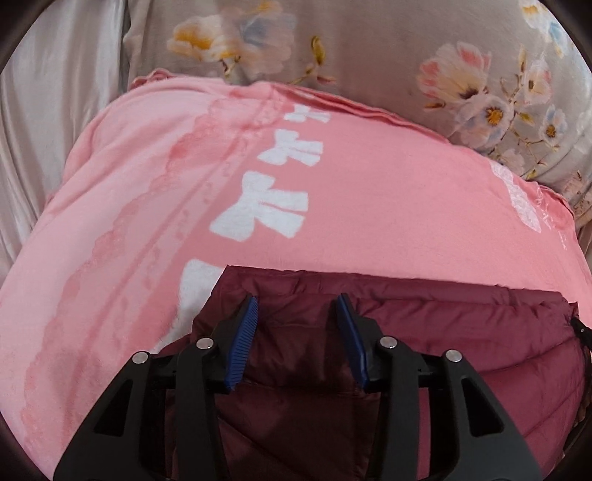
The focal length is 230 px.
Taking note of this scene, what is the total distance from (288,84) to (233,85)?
5.01 inches

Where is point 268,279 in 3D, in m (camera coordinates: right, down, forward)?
(-0.017, 0.026, 0.143)

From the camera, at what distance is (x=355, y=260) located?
8.39 inches

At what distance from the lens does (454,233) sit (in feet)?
0.848

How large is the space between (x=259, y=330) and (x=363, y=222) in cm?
17.8

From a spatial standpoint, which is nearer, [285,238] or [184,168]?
[285,238]

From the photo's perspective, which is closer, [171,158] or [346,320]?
[346,320]

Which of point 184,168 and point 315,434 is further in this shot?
point 184,168

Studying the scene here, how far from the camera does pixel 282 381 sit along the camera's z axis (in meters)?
0.111

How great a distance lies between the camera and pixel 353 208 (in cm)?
26.6

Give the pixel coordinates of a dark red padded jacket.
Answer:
[426,326]

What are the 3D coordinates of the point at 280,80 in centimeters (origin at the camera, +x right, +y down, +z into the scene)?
(-3.5, -36.9, 43.5)

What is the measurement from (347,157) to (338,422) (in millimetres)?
353

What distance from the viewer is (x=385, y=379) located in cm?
6.2

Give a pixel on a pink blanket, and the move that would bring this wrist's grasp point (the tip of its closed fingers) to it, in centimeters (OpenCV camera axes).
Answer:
(352,192), offset (7.4, -9.6, 15.8)

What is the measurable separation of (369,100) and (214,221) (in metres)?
0.452

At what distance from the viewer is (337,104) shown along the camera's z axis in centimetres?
44.7

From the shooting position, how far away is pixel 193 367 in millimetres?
64

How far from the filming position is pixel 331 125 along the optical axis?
404 millimetres
